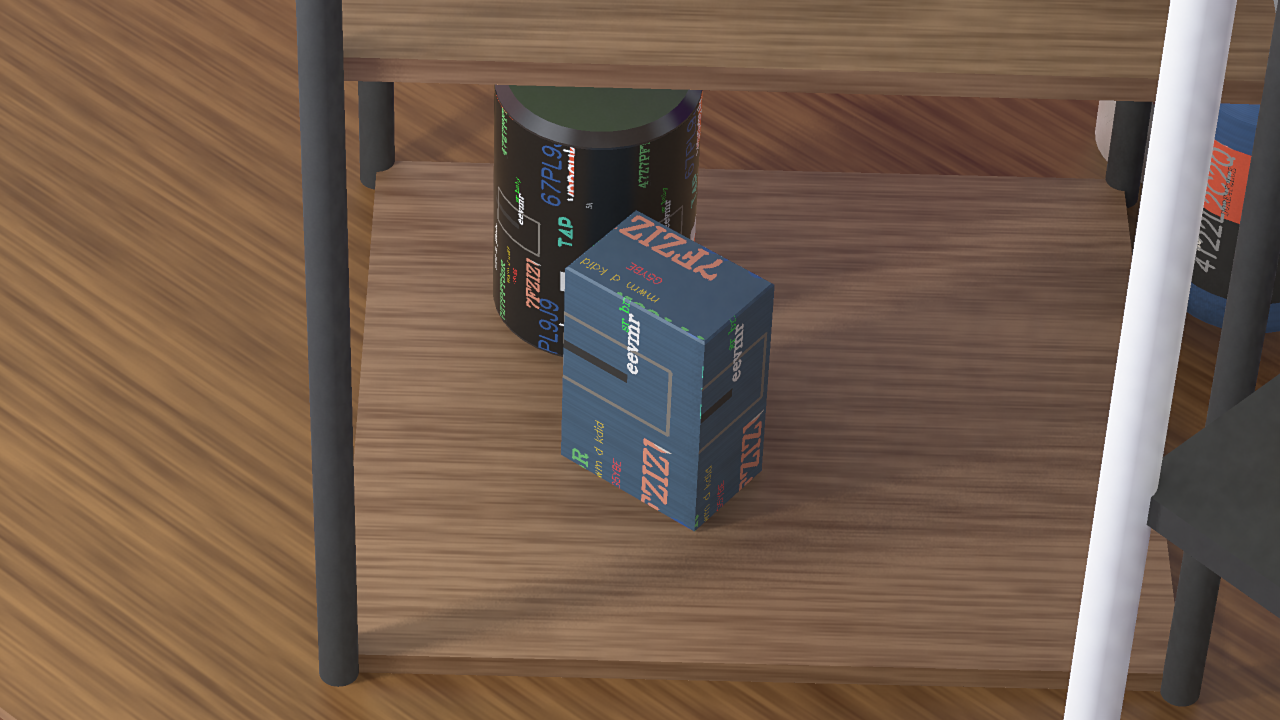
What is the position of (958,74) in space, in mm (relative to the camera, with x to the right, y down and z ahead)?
(95, -85, 1238)

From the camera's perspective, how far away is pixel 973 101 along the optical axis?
5.423 ft

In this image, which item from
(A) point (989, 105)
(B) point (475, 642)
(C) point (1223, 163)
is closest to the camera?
(B) point (475, 642)

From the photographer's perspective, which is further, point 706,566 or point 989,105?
point 989,105

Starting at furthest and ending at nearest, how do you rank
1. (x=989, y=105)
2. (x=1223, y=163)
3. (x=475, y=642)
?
1. (x=989, y=105)
2. (x=1223, y=163)
3. (x=475, y=642)

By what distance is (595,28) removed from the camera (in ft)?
4.095

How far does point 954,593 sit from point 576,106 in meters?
0.216

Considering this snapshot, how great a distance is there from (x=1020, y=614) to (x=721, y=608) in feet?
0.340

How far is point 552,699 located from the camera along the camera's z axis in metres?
1.414

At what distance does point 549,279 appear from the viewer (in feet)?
4.906

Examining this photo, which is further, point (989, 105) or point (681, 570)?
point (989, 105)

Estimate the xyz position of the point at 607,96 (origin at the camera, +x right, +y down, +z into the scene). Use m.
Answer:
(-0.011, -0.093, 1.462)

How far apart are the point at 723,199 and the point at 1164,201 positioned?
1.885 feet

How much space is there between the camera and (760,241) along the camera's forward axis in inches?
61.99

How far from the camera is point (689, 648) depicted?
4.662ft

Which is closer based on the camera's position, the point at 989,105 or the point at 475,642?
the point at 475,642

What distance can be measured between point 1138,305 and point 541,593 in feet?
1.406

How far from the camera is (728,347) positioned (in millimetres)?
1415

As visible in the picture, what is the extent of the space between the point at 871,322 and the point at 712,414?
0.439 feet

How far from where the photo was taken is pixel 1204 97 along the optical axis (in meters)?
1.002

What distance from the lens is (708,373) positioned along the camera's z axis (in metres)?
1.411

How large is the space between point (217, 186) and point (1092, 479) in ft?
1.188

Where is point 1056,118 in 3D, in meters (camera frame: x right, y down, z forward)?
(0.165, -0.096, 1.647)
